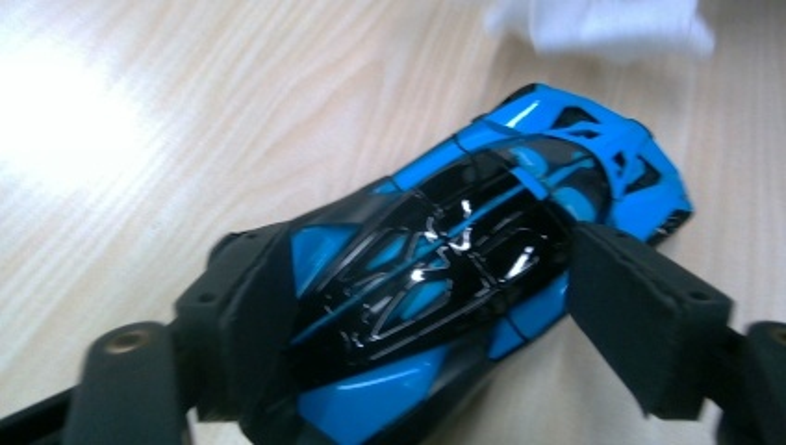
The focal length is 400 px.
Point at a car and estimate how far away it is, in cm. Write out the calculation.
Position in the image: (427, 262)
Opposite edges: (369, 186), (506, 354)
Size in the image = sqrt((506 - 369)^2 + (354 - 186)^2) = 217 px
Real size: about 5.2 cm
Distance from the camera = focal length * real size / size in the image = 400 * 5.2 / 217 = 9.6 cm
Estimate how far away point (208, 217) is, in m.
0.14
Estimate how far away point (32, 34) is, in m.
0.19
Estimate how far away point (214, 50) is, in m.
0.19
